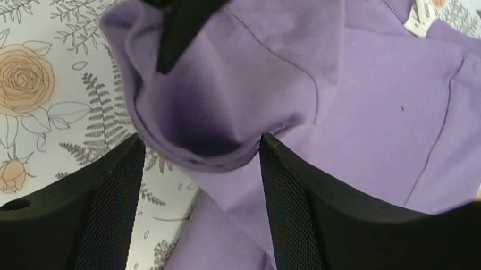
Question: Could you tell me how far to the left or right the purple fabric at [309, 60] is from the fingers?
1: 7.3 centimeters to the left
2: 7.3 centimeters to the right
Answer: 2

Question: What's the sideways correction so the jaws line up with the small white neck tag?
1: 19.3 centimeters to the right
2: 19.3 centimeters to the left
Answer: 1

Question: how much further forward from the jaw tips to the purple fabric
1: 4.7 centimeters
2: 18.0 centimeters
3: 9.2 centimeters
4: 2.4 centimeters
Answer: 3

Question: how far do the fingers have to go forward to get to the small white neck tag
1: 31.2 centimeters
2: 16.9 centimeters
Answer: 2

